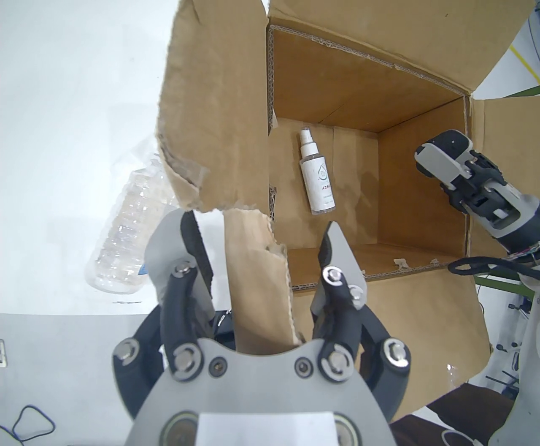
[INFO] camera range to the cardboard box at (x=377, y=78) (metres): 0.24
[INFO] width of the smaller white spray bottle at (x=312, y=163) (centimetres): 4
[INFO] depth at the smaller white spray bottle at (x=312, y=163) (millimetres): 335
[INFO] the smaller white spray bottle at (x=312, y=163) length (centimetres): 15
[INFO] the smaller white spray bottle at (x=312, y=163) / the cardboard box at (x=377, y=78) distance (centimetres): 14
